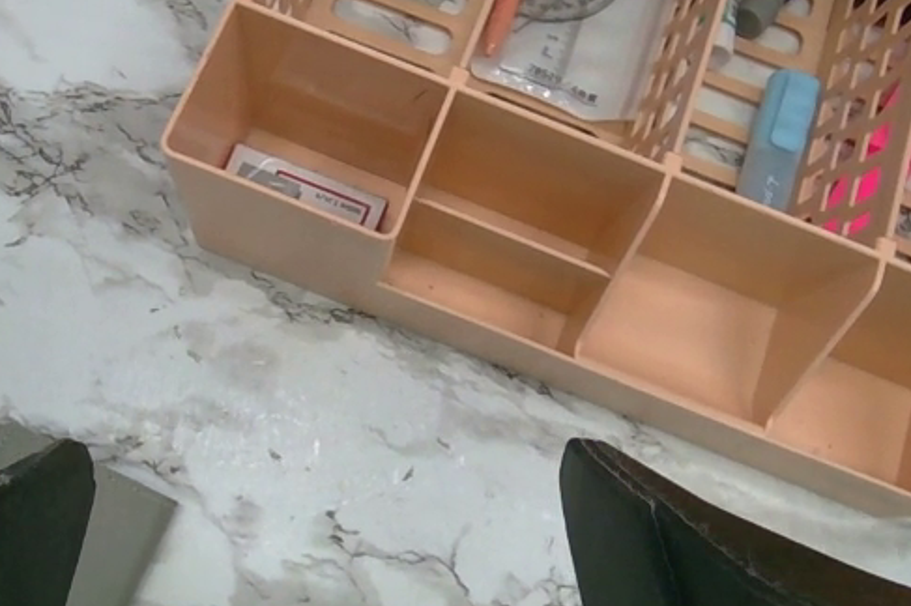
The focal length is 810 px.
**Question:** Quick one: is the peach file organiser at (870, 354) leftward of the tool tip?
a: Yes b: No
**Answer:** b

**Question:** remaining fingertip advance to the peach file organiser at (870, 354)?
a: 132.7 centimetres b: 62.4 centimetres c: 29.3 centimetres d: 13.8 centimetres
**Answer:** d

